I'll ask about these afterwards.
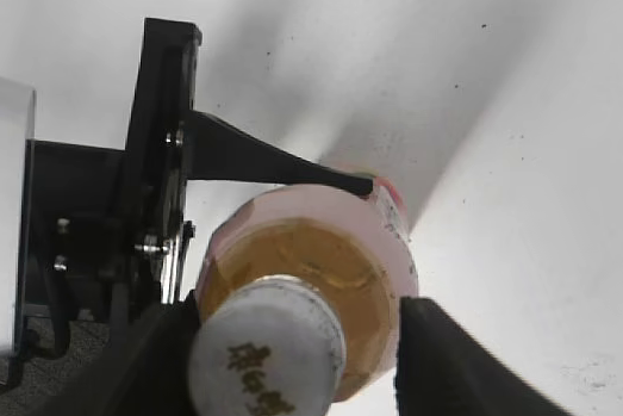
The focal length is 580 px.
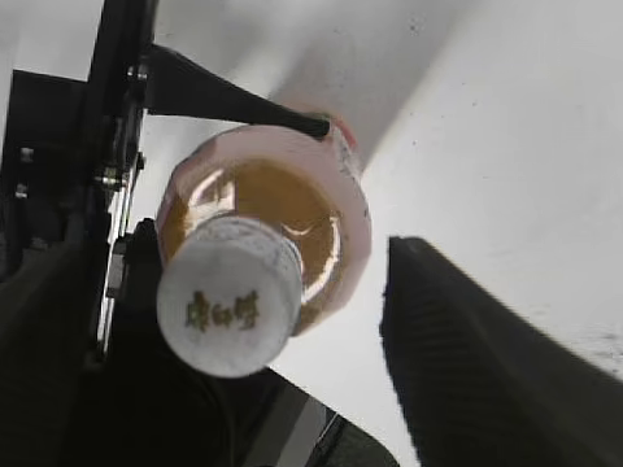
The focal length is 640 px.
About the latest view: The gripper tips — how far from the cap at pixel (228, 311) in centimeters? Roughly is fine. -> 1 cm
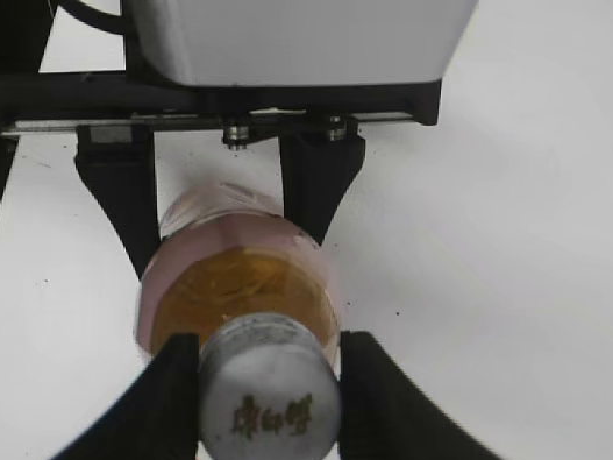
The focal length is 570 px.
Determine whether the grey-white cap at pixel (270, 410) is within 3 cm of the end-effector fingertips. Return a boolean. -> True
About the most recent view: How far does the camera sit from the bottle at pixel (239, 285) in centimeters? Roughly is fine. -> 14 cm
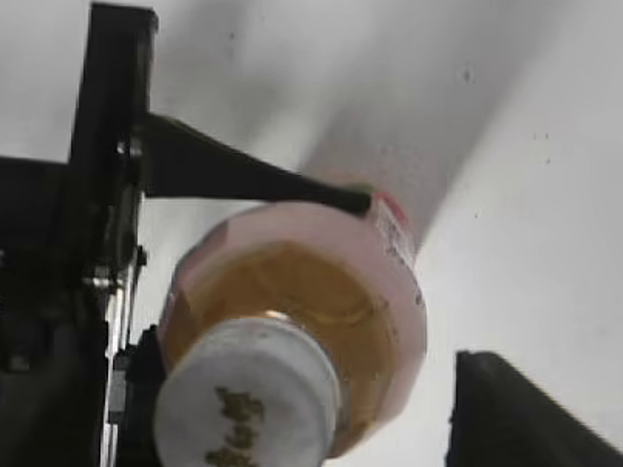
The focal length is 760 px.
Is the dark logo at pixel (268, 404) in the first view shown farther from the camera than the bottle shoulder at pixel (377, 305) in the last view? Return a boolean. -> False
